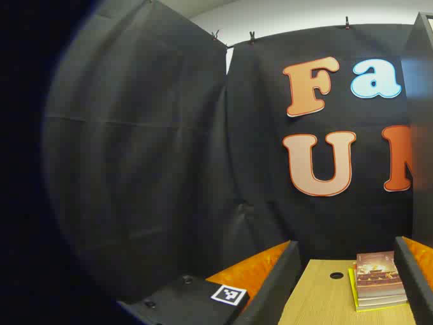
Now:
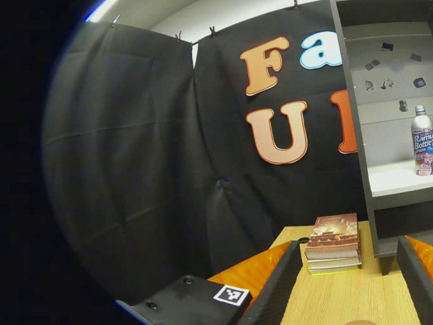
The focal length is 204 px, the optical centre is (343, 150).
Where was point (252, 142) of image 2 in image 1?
[287, 168]
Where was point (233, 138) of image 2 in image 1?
[263, 160]
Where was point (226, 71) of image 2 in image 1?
[264, 85]
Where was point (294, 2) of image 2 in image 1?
[346, 21]
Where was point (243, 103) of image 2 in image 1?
[282, 124]
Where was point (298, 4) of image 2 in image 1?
[349, 24]
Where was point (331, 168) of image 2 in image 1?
[375, 204]
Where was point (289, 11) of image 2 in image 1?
[340, 30]
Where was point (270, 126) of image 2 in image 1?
[311, 153]
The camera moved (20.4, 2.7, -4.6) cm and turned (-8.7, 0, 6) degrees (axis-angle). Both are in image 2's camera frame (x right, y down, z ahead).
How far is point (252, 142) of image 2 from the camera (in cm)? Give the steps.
Match in image 1: (287, 168)
Lens distortion: too large to triangulate
Depth ≈ 96.7 cm
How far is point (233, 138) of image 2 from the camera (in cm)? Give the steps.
Match in image 1: (263, 160)
Lens distortion: too large to triangulate
Depth ≈ 96.5 cm
